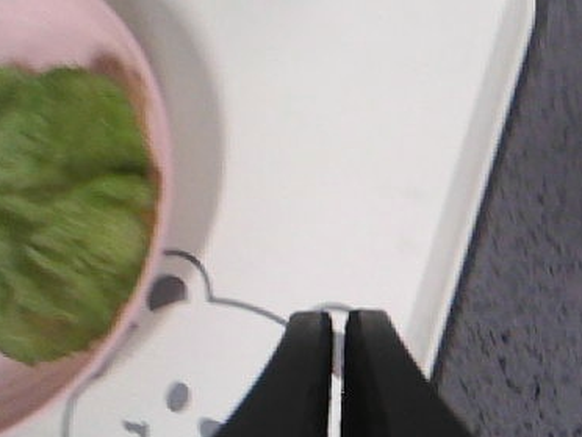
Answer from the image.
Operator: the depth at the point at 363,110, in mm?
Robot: About 308 mm
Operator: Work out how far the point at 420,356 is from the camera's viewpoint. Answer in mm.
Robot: About 290 mm
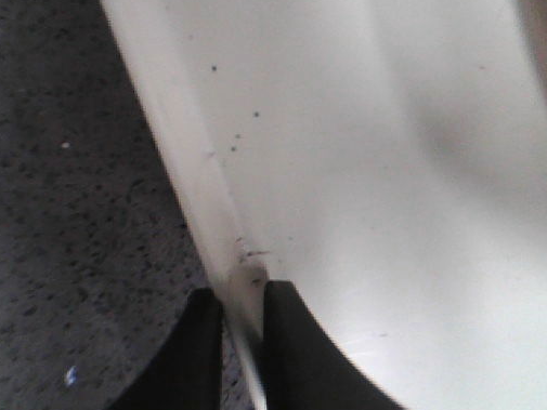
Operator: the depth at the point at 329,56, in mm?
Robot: About 128 mm
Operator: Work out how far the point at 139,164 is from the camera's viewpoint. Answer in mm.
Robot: About 156 mm
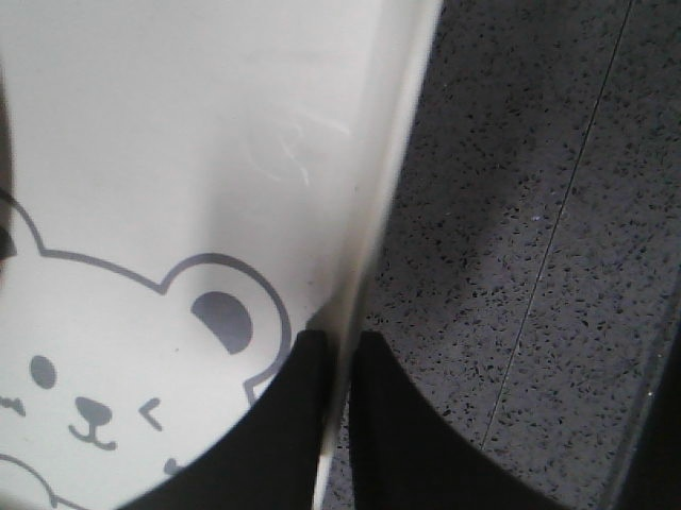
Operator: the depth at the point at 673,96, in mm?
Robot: About 236 mm
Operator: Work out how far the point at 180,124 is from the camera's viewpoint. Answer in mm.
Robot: About 121 mm
